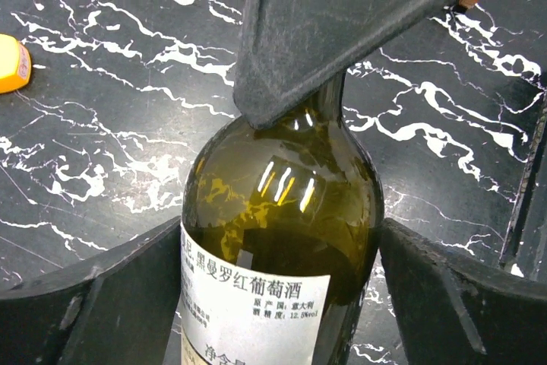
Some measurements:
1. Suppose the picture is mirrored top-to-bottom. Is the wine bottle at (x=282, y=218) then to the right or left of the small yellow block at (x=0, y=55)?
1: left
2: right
2
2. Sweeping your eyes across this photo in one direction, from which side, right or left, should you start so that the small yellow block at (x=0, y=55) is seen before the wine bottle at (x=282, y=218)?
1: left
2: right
1
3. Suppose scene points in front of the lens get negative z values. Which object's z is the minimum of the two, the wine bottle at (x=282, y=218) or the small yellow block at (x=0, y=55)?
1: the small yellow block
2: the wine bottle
1
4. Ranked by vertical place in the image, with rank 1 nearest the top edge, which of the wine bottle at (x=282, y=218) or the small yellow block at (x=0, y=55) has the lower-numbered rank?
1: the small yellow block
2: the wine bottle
1
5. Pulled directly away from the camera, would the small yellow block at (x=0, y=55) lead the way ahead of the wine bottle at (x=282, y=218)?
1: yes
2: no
1
